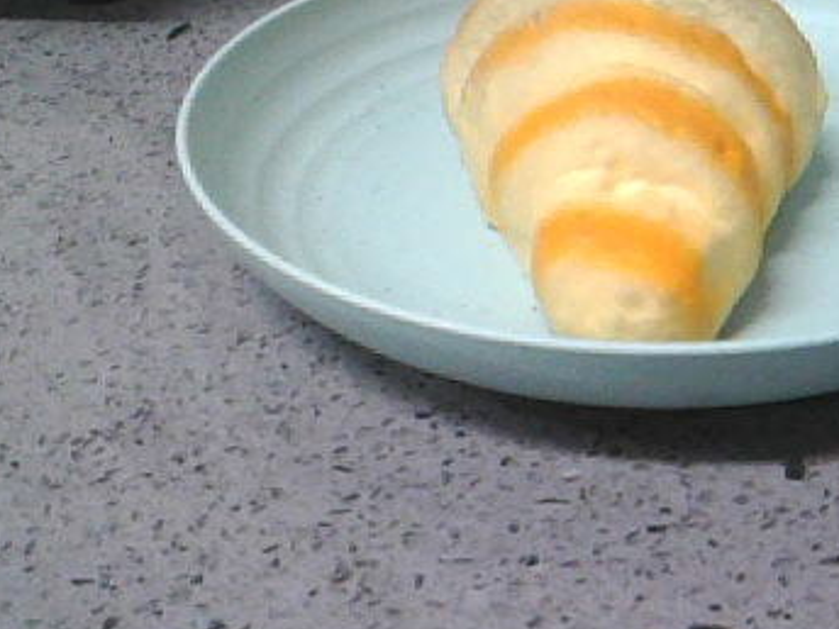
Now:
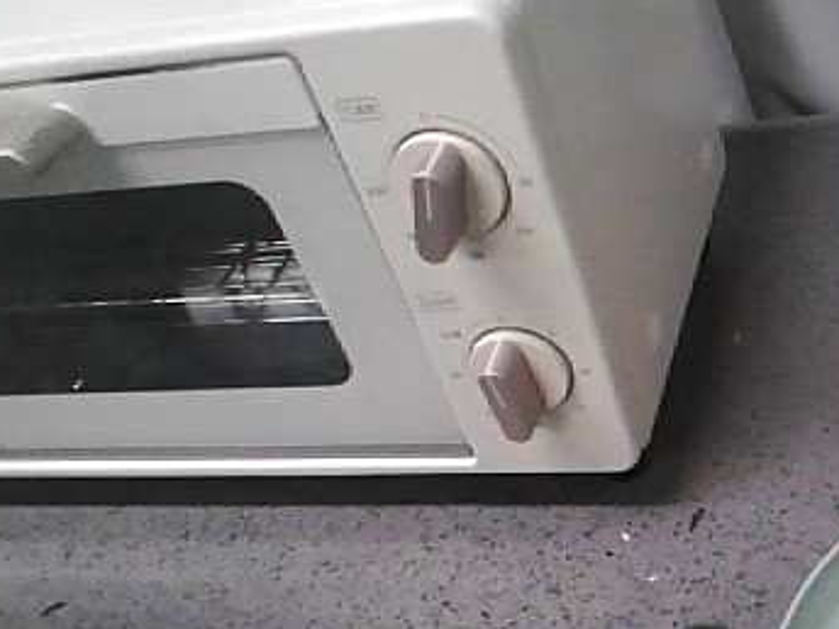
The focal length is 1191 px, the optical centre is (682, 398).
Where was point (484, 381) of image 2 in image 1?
out of view
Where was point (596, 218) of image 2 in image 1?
out of view
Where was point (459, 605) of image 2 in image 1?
out of view
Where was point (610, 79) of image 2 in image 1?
out of view
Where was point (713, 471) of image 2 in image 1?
[213, 1]
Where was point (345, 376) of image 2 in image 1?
out of view
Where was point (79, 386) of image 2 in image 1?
out of view
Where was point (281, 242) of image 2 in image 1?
out of view
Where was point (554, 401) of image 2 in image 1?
out of view
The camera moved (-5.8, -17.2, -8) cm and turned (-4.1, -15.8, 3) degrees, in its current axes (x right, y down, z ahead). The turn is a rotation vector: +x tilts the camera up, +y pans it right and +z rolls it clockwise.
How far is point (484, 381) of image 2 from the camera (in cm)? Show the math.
In image 1: out of view, so can't triangulate
Estimated depth ≈ 38.9 cm
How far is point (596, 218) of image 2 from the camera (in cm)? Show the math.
In image 1: out of view, so can't triangulate
Estimated depth ≈ 38.9 cm
